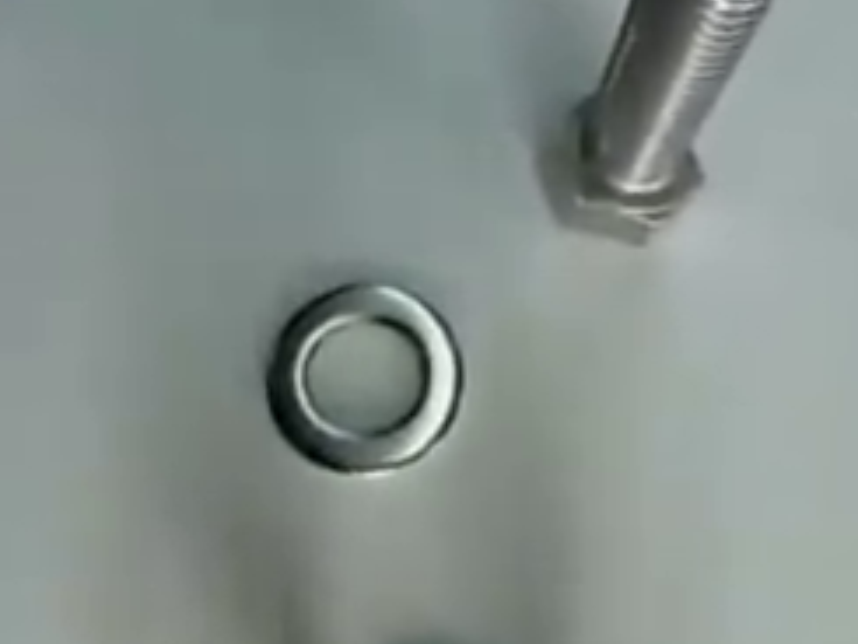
Input: Determine the physical width of the small washer near <341, 449>.
Output: 3.5 cm
Input: Work out how far the small washer near <341, 449> is from the camera's viewpoint.
Output: 13.1 cm
